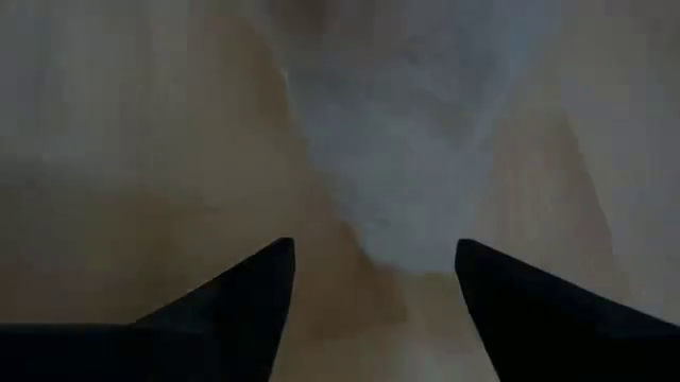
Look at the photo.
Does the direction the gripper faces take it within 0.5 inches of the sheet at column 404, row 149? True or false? false
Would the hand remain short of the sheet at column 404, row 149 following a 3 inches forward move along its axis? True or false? false
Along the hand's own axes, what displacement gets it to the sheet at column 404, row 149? right by 0.6 inches, up by 0.9 inches and forward by 2.0 inches
